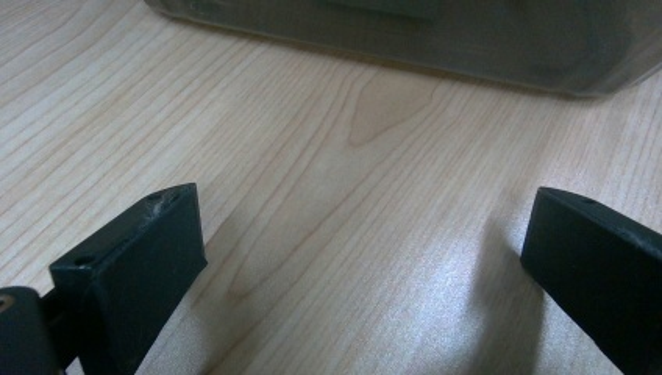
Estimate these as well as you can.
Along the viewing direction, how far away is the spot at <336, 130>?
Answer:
0.115 m.
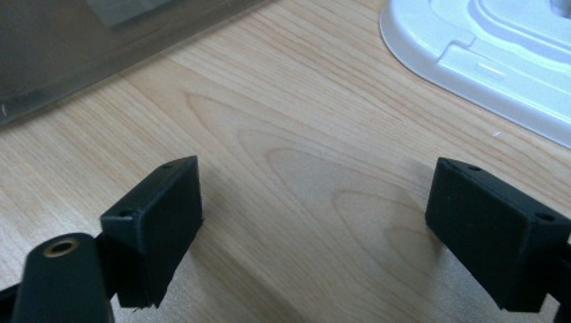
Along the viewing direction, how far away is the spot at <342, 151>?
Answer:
0.113 m.
